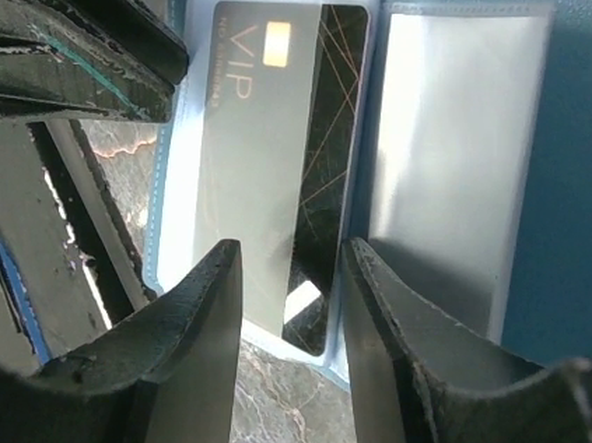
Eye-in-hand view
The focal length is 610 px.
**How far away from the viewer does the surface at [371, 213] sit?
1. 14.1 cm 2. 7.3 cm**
1

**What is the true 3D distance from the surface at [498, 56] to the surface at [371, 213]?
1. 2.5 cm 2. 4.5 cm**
2

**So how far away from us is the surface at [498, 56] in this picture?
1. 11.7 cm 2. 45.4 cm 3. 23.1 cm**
1

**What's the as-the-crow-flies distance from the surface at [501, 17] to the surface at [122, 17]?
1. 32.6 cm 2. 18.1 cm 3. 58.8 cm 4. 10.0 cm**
4

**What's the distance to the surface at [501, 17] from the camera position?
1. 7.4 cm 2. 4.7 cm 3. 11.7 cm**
3

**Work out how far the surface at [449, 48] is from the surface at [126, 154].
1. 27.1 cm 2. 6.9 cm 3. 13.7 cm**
3

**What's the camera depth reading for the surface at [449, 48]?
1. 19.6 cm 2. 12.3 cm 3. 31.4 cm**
2

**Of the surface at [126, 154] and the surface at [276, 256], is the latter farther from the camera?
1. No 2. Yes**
1

